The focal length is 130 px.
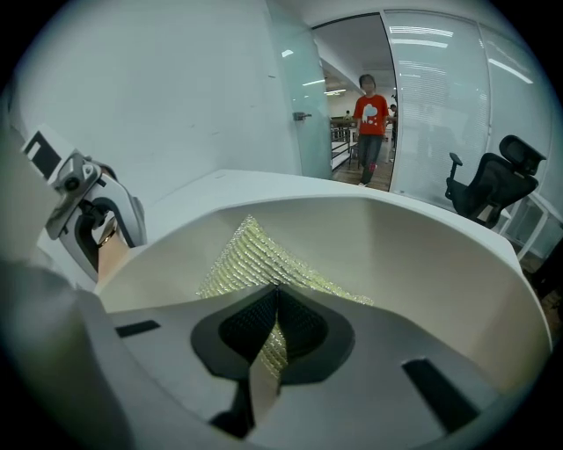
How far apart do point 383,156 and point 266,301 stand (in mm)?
3827

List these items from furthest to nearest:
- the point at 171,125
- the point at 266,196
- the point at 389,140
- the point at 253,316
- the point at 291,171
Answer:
the point at 389,140 → the point at 291,171 → the point at 171,125 → the point at 266,196 → the point at 253,316

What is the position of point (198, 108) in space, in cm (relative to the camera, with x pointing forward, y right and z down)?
(57.2, -49.0, -66.9)

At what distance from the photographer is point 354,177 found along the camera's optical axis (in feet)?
6.95

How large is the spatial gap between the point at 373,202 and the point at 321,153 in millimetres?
1586

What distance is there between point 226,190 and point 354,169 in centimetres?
275.0

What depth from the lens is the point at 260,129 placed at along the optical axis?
3.044 ft

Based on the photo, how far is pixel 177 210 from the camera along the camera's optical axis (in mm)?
415

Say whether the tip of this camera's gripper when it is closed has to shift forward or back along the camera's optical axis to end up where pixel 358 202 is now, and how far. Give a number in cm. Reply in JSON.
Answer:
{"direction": "forward", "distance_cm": 11.5}

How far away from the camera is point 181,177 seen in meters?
0.65

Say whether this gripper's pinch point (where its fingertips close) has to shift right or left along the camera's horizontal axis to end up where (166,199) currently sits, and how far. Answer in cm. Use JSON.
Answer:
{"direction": "left", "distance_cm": 58.1}

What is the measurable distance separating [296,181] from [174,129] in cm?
76.2

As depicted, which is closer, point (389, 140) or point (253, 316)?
point (253, 316)

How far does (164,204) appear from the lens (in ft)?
1.67

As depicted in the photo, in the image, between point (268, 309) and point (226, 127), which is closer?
point (268, 309)

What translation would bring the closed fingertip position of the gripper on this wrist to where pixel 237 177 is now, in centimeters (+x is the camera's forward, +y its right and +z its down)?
(43.3, -17.5, -23.9)

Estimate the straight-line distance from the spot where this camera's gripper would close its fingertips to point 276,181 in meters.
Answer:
0.34

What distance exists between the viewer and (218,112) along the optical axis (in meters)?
0.67

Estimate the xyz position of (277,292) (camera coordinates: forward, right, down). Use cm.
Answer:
(10.0, -0.2, 5.9)

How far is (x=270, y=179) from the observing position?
1.406 feet

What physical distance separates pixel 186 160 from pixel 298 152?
3.470 ft

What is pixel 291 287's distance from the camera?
0.315ft

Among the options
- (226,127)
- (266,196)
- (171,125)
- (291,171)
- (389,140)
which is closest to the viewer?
(266,196)

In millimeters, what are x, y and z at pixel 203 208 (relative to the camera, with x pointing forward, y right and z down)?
(373, -236, -35)

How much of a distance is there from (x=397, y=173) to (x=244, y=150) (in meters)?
1.80

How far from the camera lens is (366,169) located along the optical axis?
5.978 feet

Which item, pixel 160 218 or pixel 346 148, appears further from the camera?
pixel 346 148
